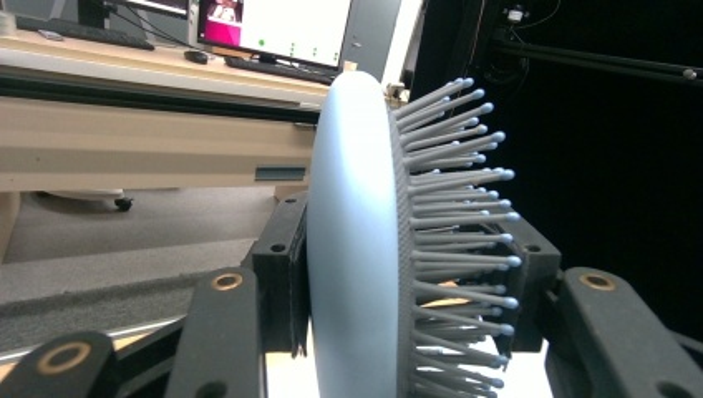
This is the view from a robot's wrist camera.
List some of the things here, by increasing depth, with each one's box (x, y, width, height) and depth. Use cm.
wooden desk: [0, 30, 328, 232], 100.7 cm
black keyboard: [17, 17, 137, 33], 111.7 cm
black computer mouse: [184, 50, 25, 15], 120.4 cm
black keyboard: [225, 56, 113, 29], 133.2 cm
computer monitor: [197, 0, 155, 70], 153.8 cm

